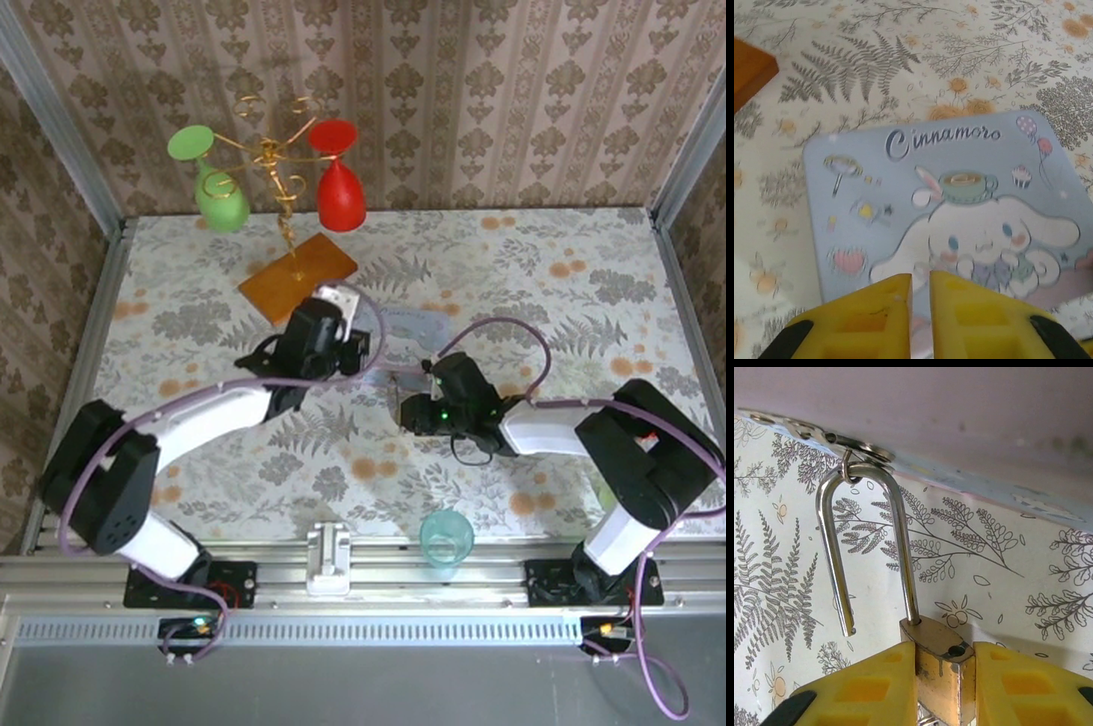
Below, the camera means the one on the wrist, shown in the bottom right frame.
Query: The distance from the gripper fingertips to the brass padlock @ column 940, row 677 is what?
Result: roughly 0.3 inches
